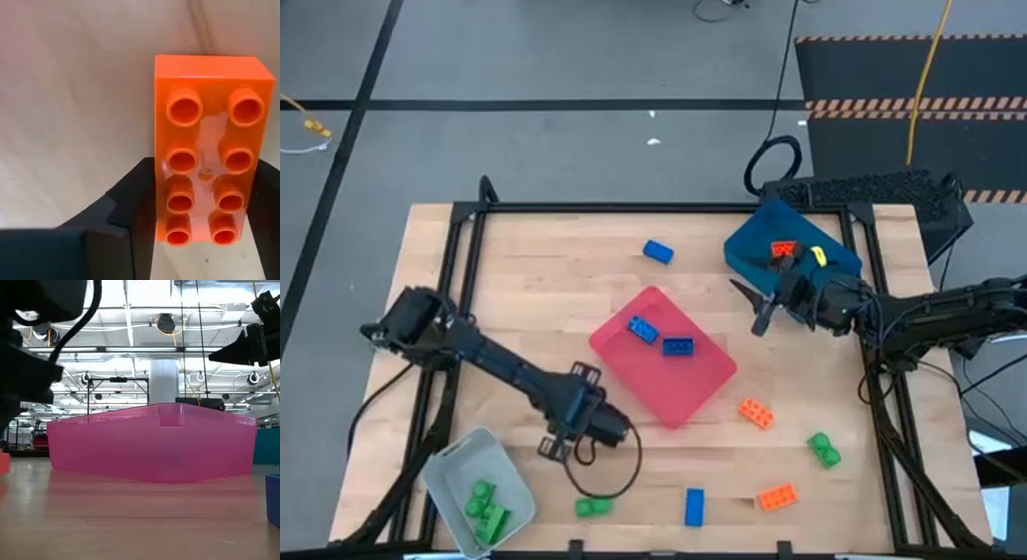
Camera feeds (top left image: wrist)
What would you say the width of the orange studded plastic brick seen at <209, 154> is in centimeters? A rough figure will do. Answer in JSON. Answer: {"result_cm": 3}
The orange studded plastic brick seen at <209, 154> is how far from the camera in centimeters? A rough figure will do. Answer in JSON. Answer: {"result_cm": 9}
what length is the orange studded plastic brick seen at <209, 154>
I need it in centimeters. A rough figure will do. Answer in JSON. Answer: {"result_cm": 7}
